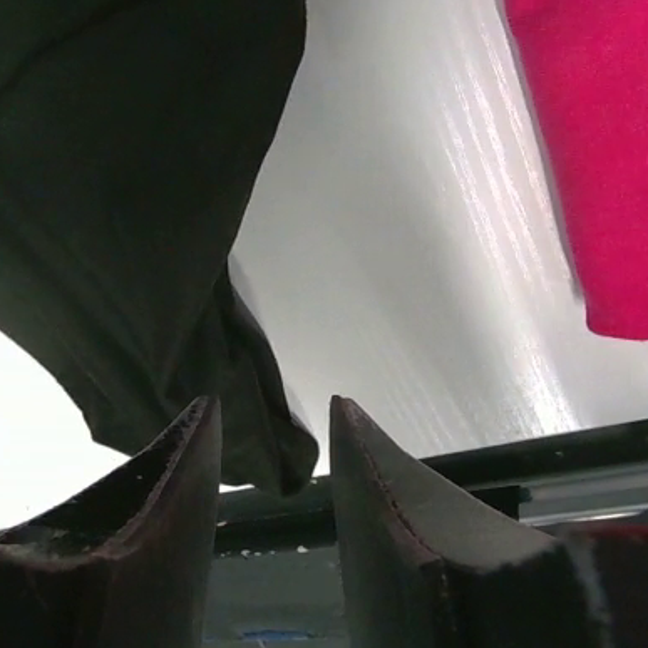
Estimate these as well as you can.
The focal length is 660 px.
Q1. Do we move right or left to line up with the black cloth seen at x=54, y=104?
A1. left

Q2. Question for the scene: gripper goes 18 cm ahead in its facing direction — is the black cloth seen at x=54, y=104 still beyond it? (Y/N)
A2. N

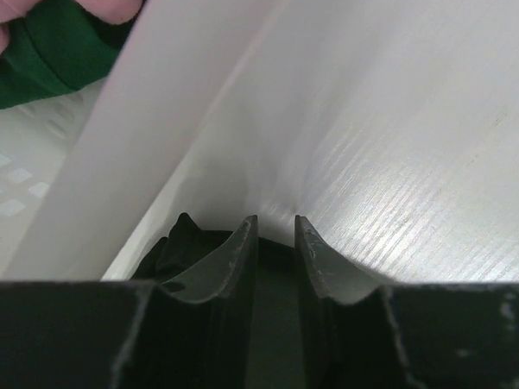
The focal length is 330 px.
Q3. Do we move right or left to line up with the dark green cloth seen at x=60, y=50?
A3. left

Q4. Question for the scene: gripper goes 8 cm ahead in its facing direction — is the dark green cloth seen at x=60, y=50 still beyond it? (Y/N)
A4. N

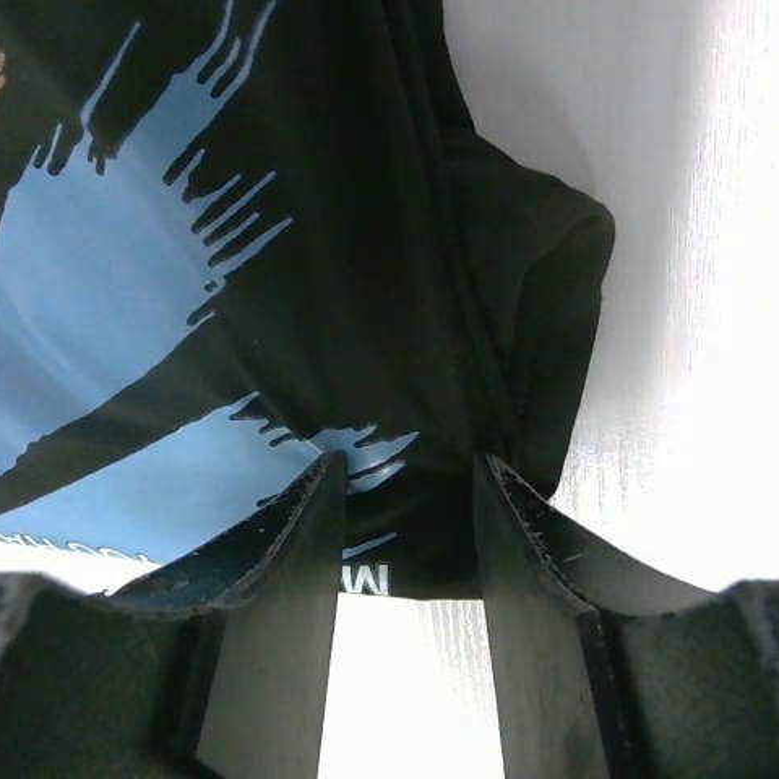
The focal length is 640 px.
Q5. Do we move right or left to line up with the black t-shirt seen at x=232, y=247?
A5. left

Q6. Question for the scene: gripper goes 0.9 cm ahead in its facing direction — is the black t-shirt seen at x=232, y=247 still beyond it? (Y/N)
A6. Y

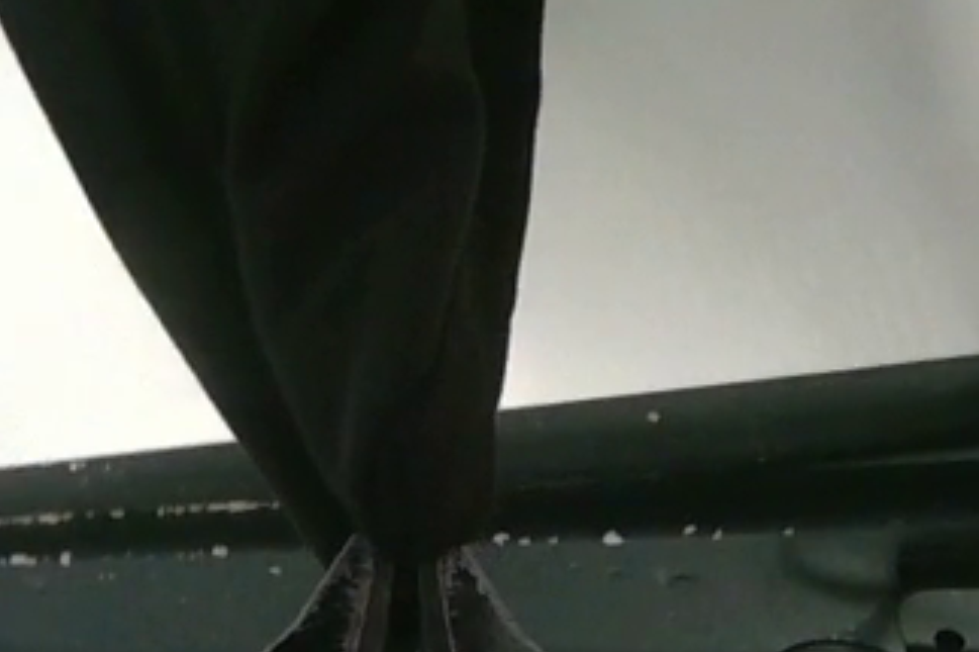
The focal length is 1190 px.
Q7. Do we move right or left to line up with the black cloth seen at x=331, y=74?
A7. left

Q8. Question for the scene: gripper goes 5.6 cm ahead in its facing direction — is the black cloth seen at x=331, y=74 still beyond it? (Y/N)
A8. Y

